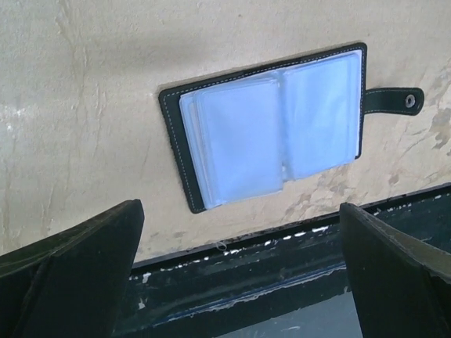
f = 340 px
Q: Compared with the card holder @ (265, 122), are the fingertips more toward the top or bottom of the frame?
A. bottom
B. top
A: A.
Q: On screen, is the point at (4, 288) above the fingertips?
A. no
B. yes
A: A.
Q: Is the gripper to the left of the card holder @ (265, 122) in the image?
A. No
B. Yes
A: B.
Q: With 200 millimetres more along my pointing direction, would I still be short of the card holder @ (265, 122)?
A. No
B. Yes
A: A.
